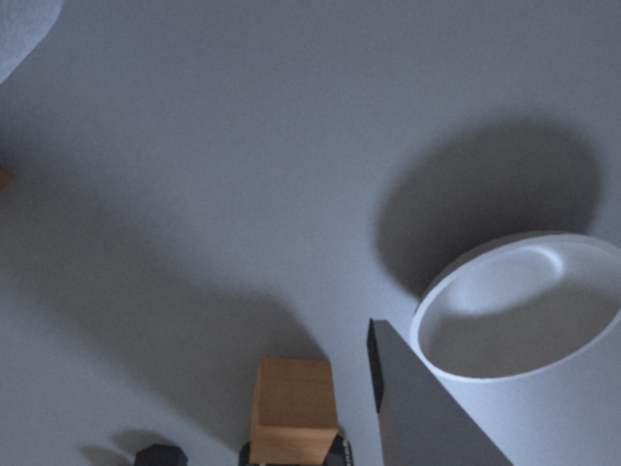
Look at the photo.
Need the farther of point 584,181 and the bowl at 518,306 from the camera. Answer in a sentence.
I'd go with the bowl at 518,306.

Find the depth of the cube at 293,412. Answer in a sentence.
The depth is 0.168 m.

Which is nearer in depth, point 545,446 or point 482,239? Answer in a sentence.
That would be point 482,239.

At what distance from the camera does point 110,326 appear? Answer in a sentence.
It's roughly 0.168 m from the lens.

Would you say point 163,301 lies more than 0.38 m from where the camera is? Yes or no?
no

